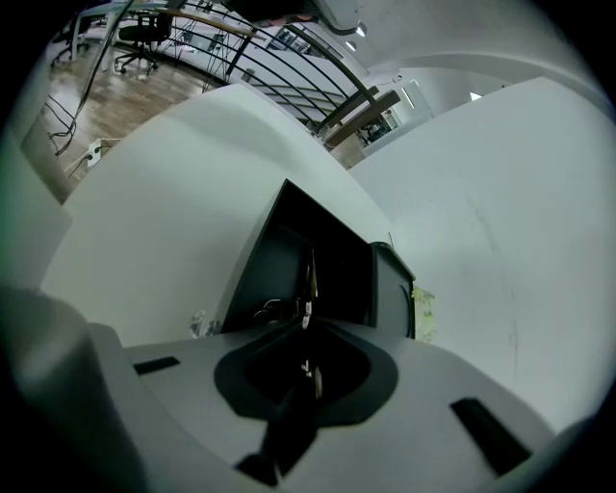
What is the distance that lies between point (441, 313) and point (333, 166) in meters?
0.45

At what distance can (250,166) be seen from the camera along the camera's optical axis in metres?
0.17

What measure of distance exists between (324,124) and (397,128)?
3.13 metres

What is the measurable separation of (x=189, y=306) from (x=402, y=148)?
3.152ft

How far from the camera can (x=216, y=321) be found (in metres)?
0.10

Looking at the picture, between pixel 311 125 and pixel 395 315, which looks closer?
pixel 395 315

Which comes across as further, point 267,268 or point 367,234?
point 367,234

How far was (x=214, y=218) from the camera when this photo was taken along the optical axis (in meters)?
0.12

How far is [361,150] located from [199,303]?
515.0cm

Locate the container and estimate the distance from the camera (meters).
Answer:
(280, 259), 0.156 meters

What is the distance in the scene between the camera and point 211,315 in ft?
0.33

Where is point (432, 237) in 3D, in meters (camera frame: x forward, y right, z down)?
(0.369, 0.368, -0.029)

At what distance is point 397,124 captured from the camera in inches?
126.97

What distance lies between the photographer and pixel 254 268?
0.14 metres

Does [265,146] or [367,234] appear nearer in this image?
[265,146]

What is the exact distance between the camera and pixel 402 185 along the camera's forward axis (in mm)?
532

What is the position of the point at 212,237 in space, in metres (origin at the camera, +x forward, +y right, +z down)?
(0.118, -0.092, -0.009)

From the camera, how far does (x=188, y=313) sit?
88mm
